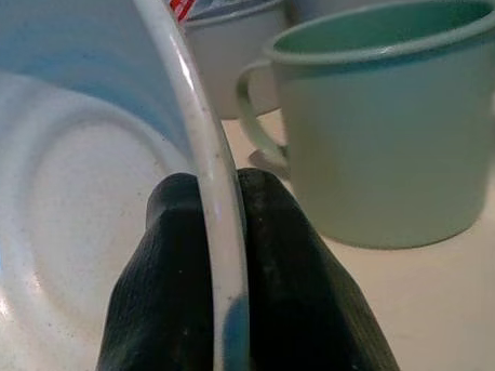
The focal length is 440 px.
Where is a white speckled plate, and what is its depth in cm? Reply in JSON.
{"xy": [22, 96], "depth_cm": 14.4}
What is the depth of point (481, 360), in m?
0.128
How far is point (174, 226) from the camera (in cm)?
6.8
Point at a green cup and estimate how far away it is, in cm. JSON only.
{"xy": [385, 85], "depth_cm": 15.3}
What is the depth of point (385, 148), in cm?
16.5
